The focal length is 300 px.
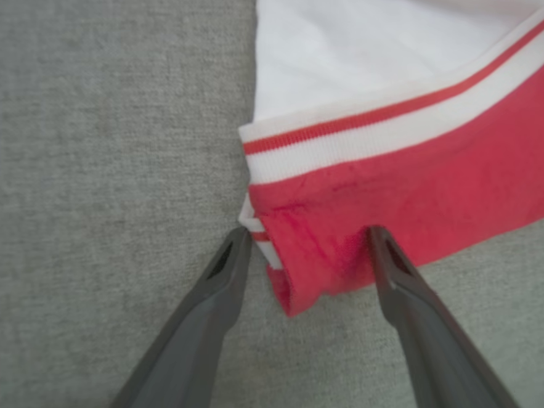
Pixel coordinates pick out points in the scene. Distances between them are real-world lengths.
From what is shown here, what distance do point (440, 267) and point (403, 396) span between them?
5.1 cm

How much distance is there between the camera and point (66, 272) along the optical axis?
3.58 inches

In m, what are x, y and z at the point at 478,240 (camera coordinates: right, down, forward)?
(0.081, 0.014, 0.107)

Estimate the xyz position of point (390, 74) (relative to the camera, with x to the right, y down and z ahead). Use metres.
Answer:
(0.042, -0.046, 0.103)

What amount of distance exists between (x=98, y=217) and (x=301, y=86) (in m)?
0.07

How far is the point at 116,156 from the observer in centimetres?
9.5

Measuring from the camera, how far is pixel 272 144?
92 millimetres

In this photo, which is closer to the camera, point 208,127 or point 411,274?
point 411,274

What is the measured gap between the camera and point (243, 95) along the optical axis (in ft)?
0.33

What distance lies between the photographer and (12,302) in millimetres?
89

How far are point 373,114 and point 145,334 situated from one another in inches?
3.79

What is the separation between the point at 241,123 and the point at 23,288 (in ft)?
0.25

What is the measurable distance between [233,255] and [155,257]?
0.94 inches

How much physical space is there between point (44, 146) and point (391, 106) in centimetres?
10.4

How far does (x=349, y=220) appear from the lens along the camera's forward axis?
0.10 meters

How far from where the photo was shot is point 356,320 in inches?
3.93

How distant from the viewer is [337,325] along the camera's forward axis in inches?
3.89

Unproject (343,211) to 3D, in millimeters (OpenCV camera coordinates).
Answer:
(24, 3, 98)

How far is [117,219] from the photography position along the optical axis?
0.09 m
